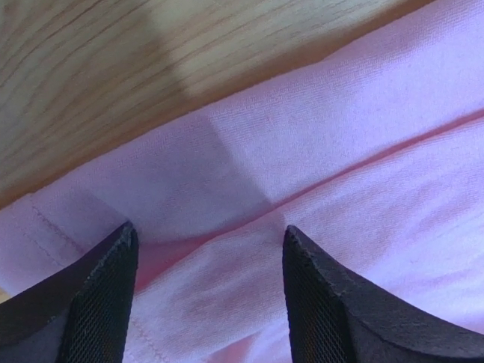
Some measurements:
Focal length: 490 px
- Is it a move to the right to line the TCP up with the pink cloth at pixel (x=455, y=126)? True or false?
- true
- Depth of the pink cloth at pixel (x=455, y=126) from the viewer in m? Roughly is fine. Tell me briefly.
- From the lens, the pink cloth at pixel (x=455, y=126) is about 0.15 m away.
